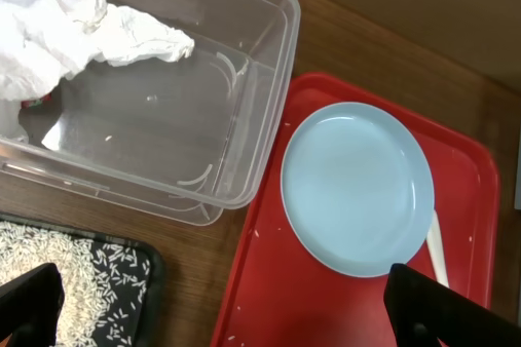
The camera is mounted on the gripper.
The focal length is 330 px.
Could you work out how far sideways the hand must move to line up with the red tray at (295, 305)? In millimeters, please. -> 68 millimeters to the right
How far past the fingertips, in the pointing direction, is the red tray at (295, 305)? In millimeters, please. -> approximately 164 millimeters
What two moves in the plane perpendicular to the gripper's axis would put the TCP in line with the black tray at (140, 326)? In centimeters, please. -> 8 centimeters to the left, then 19 centimeters down
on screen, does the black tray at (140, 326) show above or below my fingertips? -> below
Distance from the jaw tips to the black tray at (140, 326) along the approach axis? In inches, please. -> approximately 5 inches
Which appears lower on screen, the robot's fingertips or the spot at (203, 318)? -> the spot at (203, 318)
